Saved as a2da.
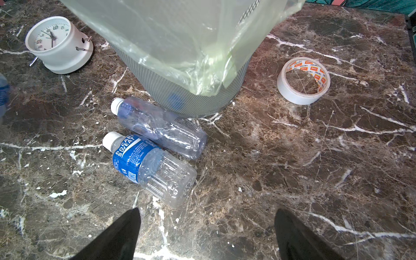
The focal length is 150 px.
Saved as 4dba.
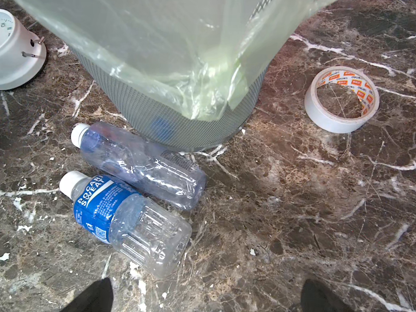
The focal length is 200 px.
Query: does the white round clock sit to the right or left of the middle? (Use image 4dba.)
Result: left
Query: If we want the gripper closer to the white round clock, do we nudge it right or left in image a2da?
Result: left
